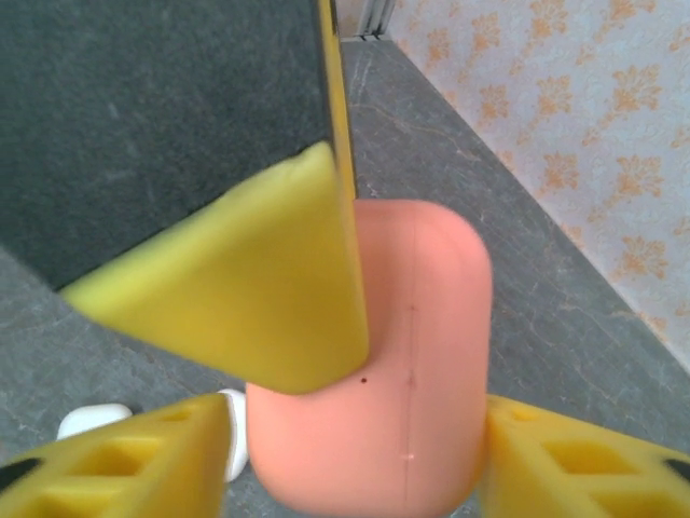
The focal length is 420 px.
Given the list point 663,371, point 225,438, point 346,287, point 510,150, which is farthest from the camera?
point 510,150

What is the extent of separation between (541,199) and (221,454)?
58.7 centimetres

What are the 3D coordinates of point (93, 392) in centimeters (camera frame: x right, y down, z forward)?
(-18.7, 10.0, 30.5)

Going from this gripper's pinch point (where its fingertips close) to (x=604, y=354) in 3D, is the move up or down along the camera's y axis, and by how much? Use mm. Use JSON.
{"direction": "down", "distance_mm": 69}

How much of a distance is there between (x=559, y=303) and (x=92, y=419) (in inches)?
17.71

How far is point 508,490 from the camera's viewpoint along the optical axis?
0.073 metres

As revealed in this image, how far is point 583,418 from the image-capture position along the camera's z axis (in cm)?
39.3

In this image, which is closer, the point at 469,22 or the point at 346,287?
the point at 346,287

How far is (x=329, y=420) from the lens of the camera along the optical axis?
0.238ft

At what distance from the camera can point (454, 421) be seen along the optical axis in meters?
0.074

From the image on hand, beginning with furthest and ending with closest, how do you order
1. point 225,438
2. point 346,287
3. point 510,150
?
1. point 510,150
2. point 225,438
3. point 346,287

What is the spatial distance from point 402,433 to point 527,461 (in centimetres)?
2.0

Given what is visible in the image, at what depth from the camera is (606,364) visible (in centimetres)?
43.5

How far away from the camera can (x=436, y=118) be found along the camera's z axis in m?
0.613

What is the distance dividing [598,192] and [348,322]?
21.73 inches

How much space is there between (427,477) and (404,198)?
443mm

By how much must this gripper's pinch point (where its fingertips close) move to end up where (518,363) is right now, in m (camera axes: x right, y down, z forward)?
(0.164, 0.070, 0.316)

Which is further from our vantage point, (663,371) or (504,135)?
(504,135)

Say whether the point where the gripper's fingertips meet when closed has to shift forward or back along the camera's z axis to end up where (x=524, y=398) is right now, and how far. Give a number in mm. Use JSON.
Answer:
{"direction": "forward", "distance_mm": 296}

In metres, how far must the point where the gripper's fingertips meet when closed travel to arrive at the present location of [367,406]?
0.023

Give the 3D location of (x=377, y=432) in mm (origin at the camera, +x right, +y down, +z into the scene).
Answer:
(5, 30, 72)

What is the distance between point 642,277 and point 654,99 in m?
0.201

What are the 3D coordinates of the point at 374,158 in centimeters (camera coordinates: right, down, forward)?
(3.2, -12.2, 52.8)

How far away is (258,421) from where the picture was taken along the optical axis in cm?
7.7

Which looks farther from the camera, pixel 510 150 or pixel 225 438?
pixel 510 150

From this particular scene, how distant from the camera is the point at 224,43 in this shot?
41mm

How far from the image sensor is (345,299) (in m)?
0.060
